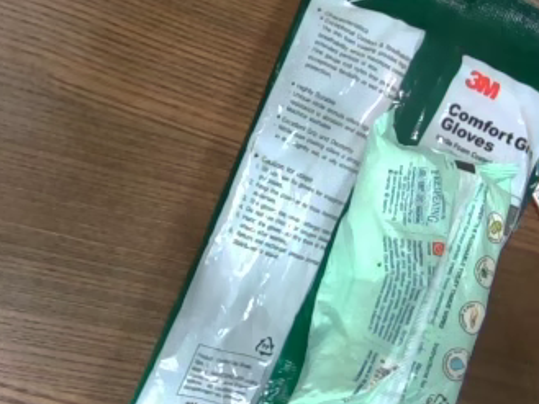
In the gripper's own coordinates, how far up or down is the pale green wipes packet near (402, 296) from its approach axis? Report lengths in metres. 0.071 m down
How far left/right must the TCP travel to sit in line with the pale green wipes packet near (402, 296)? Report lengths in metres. 0.051 m right
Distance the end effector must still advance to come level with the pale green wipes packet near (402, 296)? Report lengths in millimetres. about 82 mm
